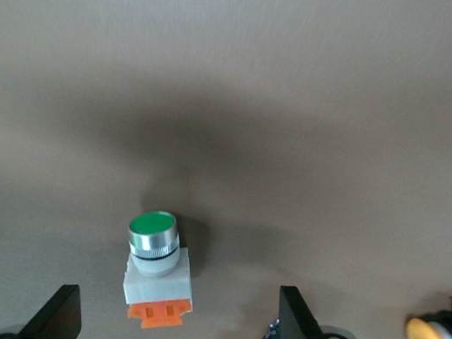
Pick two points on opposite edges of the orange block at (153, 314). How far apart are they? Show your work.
Actual size ≈ 3.6 cm
Opposite edges: (128, 317), (190, 311)
Apparent size = √((190 - 128)² + (317 - 311)²) = 62 px
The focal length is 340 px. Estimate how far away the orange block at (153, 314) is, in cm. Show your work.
Depth = focal length · actual size / apparent size = 340 · 3.6 / 62 = 19.7 cm
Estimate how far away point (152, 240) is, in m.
0.18
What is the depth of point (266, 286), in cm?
23.1
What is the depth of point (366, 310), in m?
0.25
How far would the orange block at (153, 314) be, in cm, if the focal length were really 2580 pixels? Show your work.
Depth = focal length · actual size / apparent size = 2580 · 3.6 / 62 = 149.8 cm
